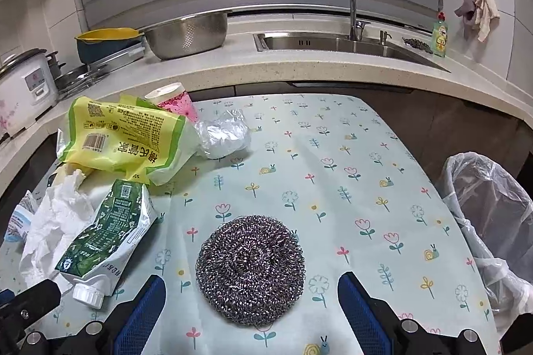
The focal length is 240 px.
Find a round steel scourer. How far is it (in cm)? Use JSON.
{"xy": [250, 268], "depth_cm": 15.3}
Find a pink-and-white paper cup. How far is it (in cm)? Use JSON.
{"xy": [172, 96], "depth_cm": 29.1}
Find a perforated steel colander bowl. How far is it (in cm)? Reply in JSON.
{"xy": [189, 35], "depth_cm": 47.6}
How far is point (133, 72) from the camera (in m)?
0.515
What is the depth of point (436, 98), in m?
0.417
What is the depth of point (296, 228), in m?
0.214
